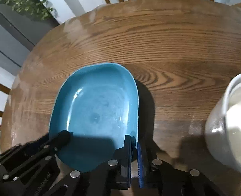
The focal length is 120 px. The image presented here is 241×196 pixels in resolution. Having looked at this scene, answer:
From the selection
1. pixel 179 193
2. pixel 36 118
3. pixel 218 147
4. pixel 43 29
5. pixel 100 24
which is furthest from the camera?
pixel 43 29

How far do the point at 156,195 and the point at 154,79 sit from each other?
139mm

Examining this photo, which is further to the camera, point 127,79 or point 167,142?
point 127,79

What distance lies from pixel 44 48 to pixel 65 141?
33.4 cm

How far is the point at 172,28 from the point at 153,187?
225 mm

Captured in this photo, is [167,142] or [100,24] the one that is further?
[100,24]

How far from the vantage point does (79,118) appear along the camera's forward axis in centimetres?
15.9

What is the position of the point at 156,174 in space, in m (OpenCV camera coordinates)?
(0.023, 0.050, 0.066)

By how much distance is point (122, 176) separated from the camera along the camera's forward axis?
0.066 meters

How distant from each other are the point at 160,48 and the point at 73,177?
0.184 meters

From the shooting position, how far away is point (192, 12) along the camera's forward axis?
0.588 ft

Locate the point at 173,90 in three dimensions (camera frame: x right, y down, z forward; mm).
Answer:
(62, -9, 136)

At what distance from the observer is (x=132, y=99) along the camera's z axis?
0.138 meters

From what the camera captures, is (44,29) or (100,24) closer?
(100,24)

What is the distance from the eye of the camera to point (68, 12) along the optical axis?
2.895 feet

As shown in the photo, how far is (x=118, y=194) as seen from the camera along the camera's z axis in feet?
0.359

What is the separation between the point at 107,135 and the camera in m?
0.138

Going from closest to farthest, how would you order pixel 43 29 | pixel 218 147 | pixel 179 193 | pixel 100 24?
pixel 179 193 < pixel 218 147 < pixel 100 24 < pixel 43 29

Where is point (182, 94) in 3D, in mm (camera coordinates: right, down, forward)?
(72, -5, 131)

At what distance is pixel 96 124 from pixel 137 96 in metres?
0.065

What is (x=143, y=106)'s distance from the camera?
141mm

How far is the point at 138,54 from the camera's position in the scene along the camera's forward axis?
0.174 metres

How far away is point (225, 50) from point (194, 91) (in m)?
0.102
